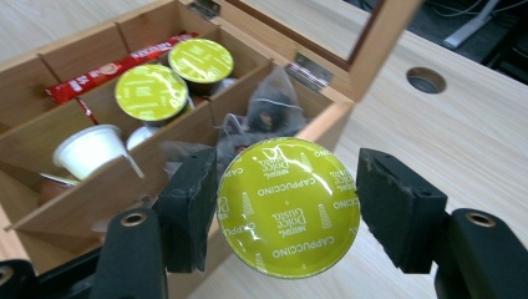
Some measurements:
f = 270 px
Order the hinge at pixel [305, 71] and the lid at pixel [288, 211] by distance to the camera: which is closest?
The lid.
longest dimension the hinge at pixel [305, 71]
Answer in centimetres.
Approximately 3.7 centimetres.
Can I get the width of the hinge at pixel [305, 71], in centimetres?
Approximately 1.9 centimetres.
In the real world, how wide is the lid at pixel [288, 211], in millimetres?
Approximately 43 millimetres.
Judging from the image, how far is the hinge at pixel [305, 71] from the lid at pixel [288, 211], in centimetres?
Approximately 17.2 centimetres.
